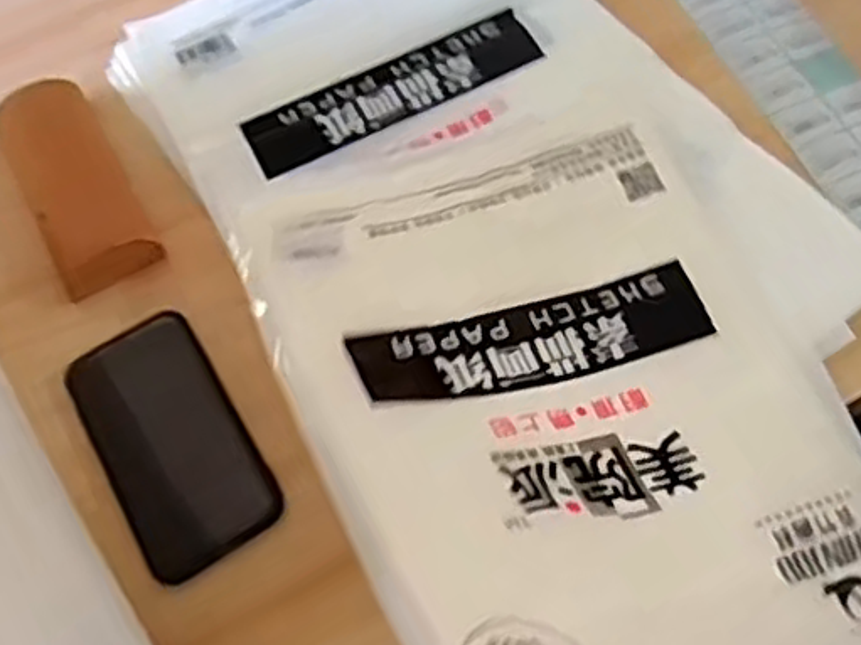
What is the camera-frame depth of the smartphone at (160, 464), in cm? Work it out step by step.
Opposite edges: (111, 339), (229, 554)
Real span across the view ≈ 14.0 cm
Span in the image = sqrt((229 - 111)^2 + (554 - 339)^2) = 245 px
Focal length ≈ 1000 px
Distance = focal length * real span / span in the image = 1000 * 14.0 / 245 = 57.1 cm
